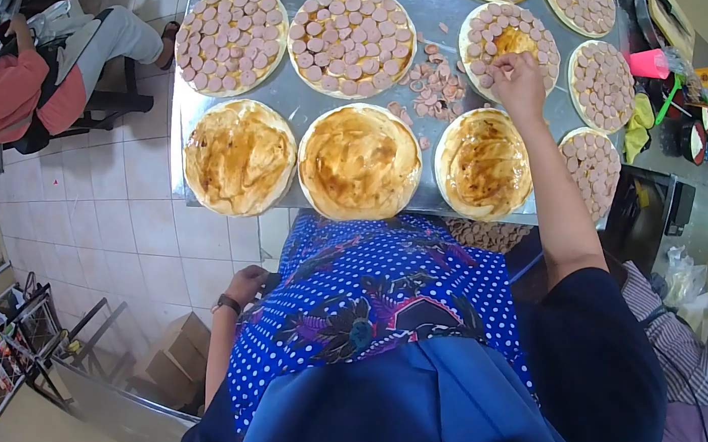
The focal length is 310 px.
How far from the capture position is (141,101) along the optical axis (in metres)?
1.128

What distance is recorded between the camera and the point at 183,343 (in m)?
1.337

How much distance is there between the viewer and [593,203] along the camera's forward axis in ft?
1.642

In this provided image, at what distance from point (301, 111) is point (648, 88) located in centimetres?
87.8

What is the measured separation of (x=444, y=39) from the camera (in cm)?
44.4

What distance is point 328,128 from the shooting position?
0.479m

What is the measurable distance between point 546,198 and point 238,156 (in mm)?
471

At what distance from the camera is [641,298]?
1.790 feet

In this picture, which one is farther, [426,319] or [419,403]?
[426,319]

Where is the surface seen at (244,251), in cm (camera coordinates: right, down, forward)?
(-51.4, 14.3, 138.9)

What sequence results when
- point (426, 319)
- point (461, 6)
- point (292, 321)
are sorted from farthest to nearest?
point (461, 6)
point (292, 321)
point (426, 319)

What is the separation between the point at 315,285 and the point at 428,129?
352 millimetres

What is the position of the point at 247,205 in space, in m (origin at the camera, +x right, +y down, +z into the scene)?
(-0.181, -0.026, 0.505)

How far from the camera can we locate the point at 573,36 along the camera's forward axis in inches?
17.07

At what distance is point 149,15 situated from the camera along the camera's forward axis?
3.411 feet

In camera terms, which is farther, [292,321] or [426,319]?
[292,321]

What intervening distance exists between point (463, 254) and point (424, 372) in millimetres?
129

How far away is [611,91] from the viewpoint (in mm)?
423

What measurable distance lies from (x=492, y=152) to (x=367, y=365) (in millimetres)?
428

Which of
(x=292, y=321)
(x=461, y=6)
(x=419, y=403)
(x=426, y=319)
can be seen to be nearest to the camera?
(x=419, y=403)

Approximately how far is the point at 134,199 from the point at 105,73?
2.209 ft

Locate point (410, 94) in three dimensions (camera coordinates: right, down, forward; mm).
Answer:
(90, -208, 472)
